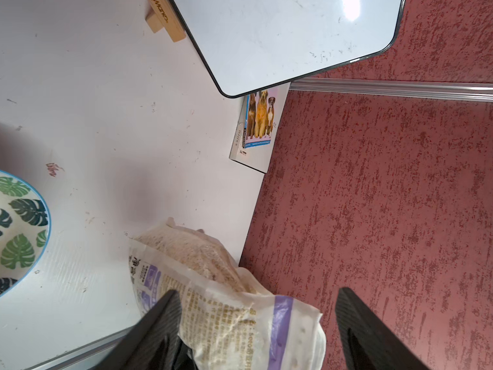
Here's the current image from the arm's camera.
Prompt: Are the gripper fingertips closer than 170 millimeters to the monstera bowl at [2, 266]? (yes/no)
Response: No.

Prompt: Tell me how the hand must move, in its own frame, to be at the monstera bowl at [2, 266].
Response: Left by 243 millimeters / down by 78 millimeters / forward by 86 millimeters.

